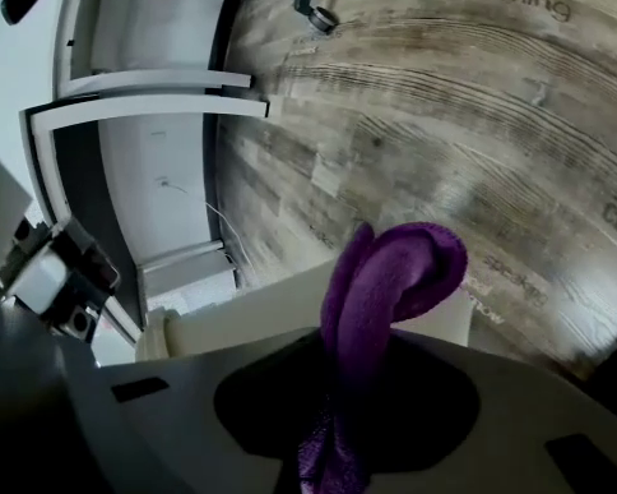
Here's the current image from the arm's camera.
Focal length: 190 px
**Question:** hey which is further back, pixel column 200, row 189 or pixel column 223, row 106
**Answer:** pixel column 200, row 189

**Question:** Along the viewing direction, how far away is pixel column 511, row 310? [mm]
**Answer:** 193 mm

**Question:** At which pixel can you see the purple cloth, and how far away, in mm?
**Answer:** column 384, row 281, 79 mm

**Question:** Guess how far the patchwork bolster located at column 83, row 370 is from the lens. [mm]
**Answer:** patchwork bolster not found

